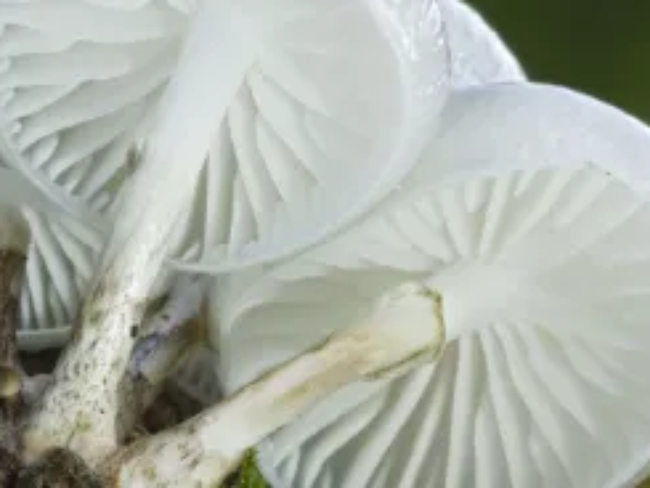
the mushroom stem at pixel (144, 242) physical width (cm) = 0.5
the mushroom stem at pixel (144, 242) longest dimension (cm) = 4.2
